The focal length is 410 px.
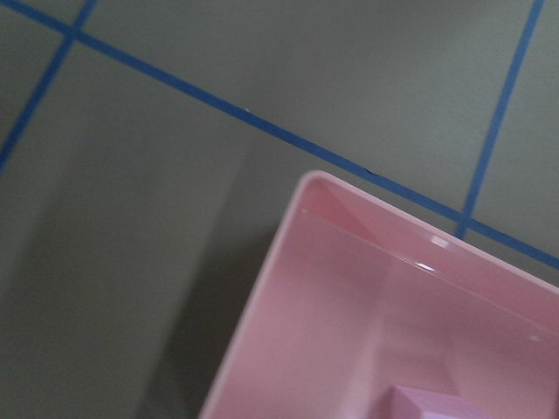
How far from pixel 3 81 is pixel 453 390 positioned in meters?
0.501

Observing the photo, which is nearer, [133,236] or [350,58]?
[133,236]

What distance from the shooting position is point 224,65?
39.4 cm

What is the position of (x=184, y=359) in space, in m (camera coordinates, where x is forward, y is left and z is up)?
(0.352, 0.082, -0.129)

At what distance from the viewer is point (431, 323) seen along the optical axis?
36.2 centimetres

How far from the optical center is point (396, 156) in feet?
1.270

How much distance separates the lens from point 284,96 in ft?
1.286

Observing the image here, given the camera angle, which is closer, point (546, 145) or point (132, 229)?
point (132, 229)

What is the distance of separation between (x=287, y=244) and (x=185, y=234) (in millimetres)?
93

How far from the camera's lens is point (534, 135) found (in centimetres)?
39.6

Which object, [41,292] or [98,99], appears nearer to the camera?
[41,292]

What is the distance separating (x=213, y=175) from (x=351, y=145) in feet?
0.439

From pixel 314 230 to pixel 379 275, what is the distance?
7.1 centimetres

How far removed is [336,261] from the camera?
1.202 ft

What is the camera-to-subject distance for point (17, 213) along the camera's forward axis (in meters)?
0.365

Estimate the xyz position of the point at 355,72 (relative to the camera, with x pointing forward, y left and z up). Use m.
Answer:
(0.398, -0.075, 0.136)

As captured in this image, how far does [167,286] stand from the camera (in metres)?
0.361

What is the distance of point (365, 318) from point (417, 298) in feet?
0.168

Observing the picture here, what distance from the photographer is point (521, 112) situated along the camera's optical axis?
399 millimetres

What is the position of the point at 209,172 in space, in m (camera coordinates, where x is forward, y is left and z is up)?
(0.378, 0.066, 0.036)

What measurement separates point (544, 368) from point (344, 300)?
0.188m
